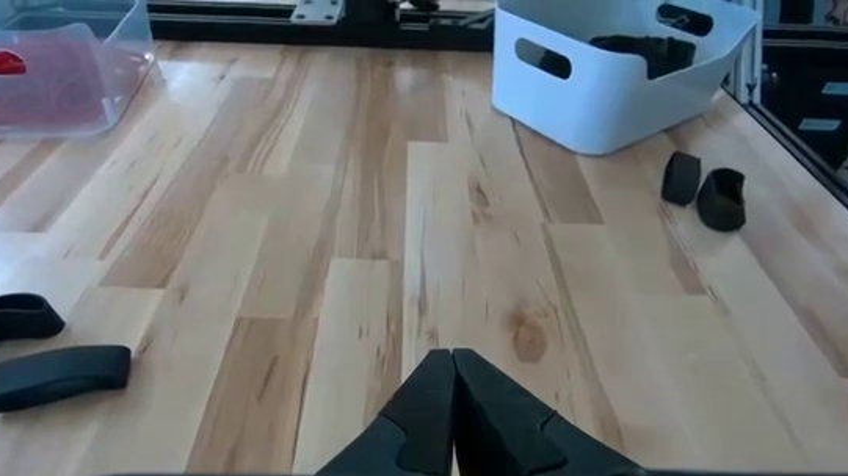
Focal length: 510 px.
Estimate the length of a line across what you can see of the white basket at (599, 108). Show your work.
Actual size ≈ 19.4 cm
Edge pixels: (494, 77), (723, 77)
Size in pixels = 723 - 494 = 229 px
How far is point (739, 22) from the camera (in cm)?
42.2
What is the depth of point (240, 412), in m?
0.227
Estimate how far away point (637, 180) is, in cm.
37.7
